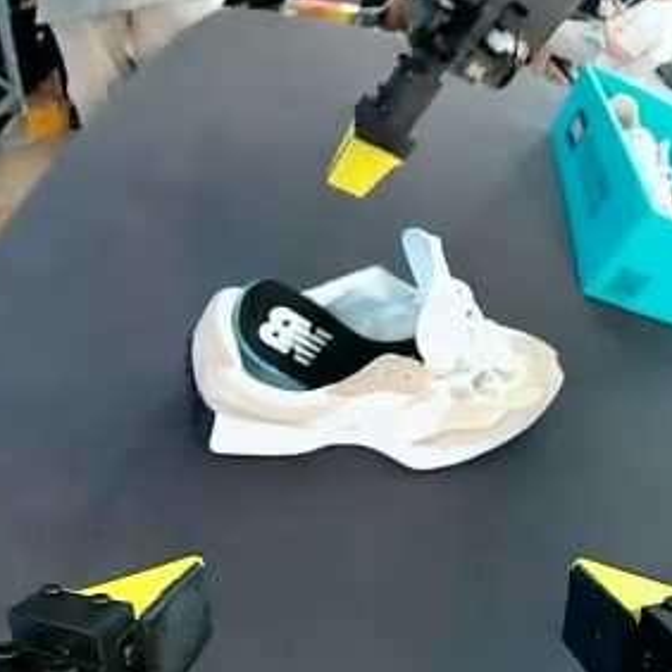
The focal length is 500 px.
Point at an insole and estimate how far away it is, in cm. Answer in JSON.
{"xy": [294, 337], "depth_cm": 31.5}
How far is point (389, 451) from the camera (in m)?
0.372
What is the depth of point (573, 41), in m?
1.789
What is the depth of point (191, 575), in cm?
9.6
